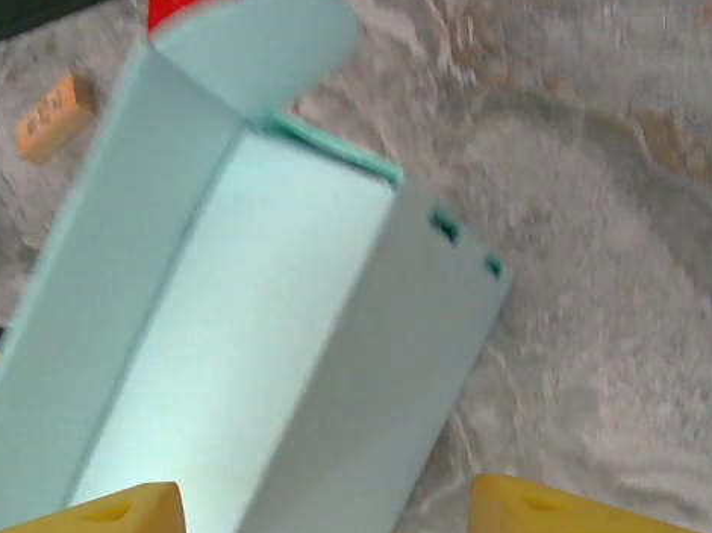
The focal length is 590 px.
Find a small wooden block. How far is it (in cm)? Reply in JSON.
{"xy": [67, 108], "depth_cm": 35.8}
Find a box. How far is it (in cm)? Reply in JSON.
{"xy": [255, 317], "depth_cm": 11.9}
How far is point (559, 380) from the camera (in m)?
0.186
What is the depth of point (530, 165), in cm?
20.6
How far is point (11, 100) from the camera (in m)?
0.432
